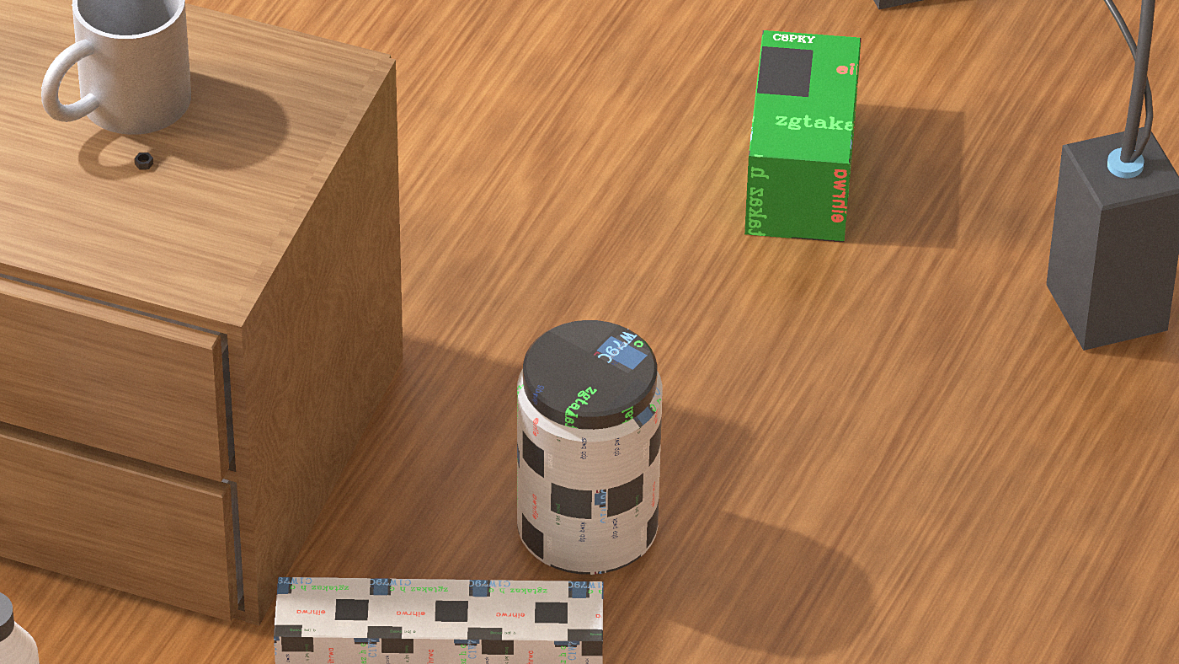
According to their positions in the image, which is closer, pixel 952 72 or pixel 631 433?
pixel 631 433

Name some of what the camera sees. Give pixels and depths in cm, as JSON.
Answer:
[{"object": "box", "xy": [802, 136], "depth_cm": 299.8}, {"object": "jar", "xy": [589, 447], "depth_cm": 273.7}]

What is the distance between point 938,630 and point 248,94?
53.0cm

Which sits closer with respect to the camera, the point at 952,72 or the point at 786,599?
the point at 786,599

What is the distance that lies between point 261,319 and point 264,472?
0.12 m

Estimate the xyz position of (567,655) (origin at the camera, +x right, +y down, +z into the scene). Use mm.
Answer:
(-13, 194, 2752)

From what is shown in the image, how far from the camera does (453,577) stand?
9.262ft

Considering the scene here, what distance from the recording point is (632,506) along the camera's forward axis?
2788 mm

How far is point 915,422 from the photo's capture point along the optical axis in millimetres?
2920

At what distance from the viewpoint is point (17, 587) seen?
281.3cm

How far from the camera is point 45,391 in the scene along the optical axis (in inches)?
105.94

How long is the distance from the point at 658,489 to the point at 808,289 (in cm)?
24.7

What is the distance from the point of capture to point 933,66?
3156mm

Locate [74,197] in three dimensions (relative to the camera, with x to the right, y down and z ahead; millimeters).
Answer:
(-301, -79, 2682)

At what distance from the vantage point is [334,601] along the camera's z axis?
2761 mm

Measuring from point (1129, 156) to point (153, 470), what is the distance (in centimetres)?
65.3

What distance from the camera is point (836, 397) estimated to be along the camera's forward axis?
2934mm

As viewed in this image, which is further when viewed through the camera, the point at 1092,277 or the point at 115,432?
the point at 1092,277
